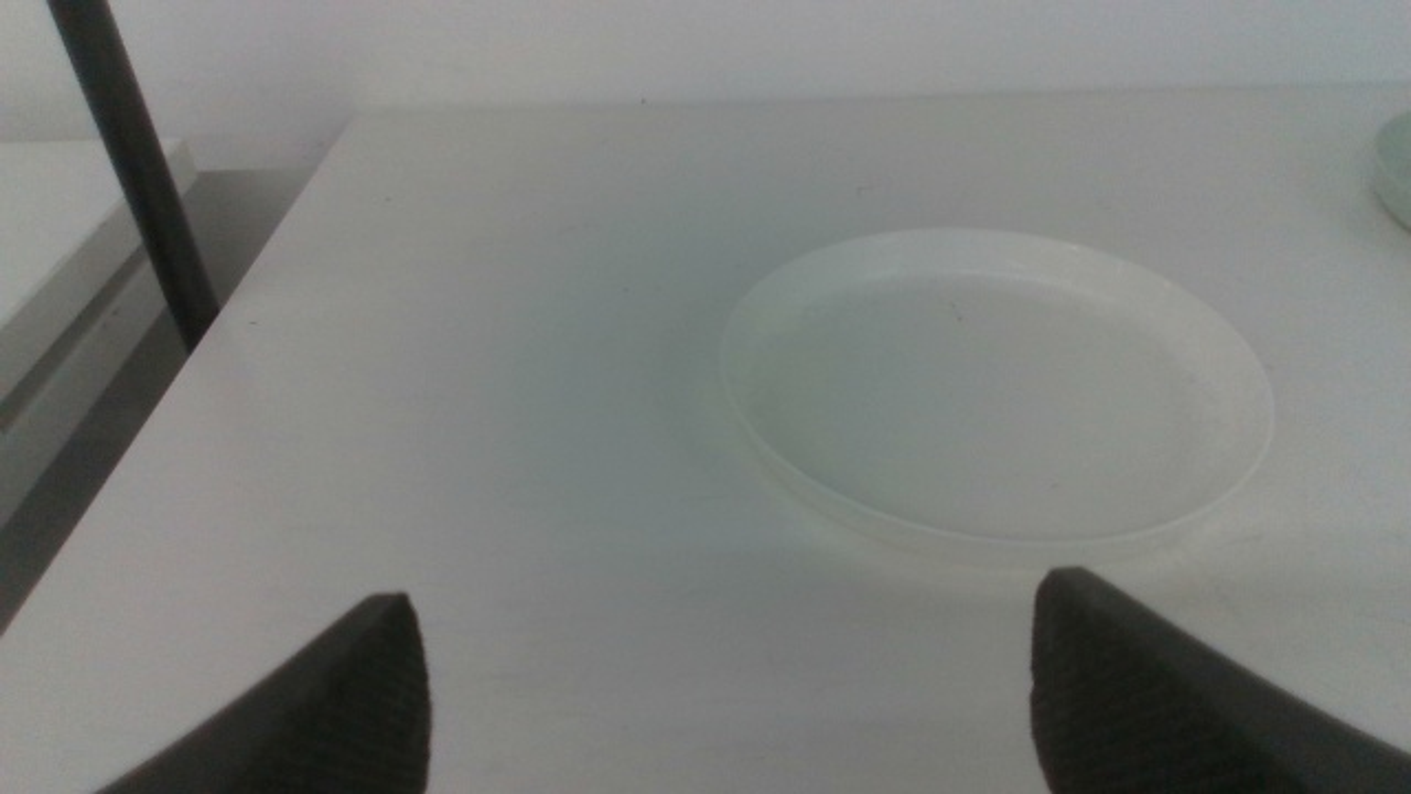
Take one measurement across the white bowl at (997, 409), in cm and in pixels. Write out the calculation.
Physical size ≈ 19.2 cm
Edges: (719, 353), (1273, 419)
Apparent size = √((1273 - 719)² + (419 - 353)²) = 558 px
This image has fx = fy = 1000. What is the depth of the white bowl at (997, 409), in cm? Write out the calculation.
Depth = focal length · physical size / apparent size = 1000 · 19.2 / 558 = 34.4 cm
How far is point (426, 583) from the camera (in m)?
0.30
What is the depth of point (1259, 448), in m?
0.32
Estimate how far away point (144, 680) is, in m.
0.28
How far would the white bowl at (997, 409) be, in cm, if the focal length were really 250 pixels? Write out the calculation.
Depth = focal length · physical size / apparent size = 250 · 19.2 / 558 = 8.6 cm
